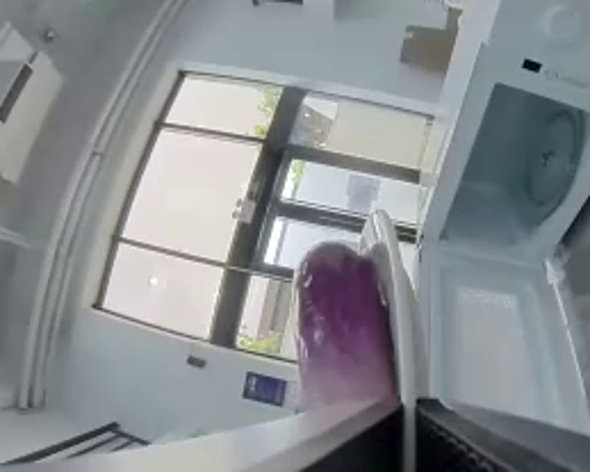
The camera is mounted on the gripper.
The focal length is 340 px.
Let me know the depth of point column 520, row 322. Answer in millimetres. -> Approx. 431 millimetres
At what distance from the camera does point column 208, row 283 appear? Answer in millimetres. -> Approx. 4255 millimetres
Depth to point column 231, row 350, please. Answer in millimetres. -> Approx. 3932 millimetres
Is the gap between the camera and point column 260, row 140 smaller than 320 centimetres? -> No
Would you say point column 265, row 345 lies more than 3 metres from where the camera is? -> Yes
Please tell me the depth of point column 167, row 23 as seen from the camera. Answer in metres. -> Approx. 4.681 metres
